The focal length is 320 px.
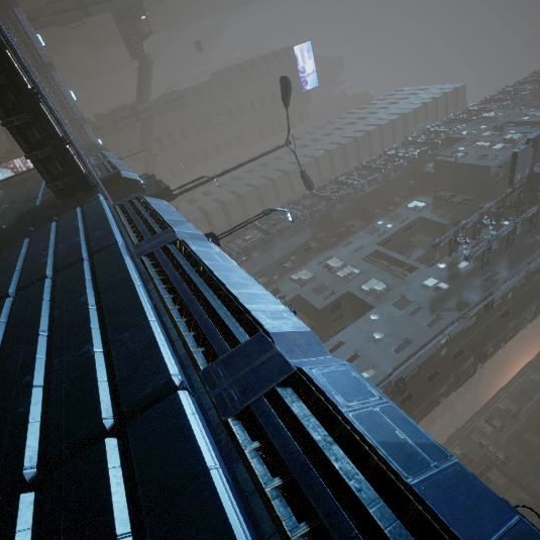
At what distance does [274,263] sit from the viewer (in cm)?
3240

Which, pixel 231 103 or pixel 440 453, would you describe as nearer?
pixel 440 453

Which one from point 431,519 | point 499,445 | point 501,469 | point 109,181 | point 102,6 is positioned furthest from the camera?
point 102,6

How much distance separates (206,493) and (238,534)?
0.49 m

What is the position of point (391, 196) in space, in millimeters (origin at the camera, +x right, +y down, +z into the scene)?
(13900, -8400, 36661)

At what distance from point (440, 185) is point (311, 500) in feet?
127

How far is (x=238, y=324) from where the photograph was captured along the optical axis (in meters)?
5.56

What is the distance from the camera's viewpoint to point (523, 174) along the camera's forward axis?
25.9m

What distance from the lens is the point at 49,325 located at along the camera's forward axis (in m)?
6.68

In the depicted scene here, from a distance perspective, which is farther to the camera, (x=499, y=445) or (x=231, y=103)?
(x=231, y=103)

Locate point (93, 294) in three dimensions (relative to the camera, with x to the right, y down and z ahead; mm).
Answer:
(-3792, 528, 7086)

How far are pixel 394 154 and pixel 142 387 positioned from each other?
41.8 metres

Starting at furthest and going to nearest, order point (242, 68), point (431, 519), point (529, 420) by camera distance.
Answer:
point (242, 68), point (529, 420), point (431, 519)

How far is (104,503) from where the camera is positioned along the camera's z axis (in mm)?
3224

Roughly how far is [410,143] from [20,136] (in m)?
41.4

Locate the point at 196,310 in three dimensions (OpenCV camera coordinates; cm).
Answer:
(-138, 77, 614)

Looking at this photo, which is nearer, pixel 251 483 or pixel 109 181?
pixel 251 483

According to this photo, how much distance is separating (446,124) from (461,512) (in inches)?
2056

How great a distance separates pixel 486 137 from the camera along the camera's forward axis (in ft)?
114

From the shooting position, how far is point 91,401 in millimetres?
4412

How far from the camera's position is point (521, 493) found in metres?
30.4

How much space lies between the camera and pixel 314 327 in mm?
25941

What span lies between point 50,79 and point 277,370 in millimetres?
49407
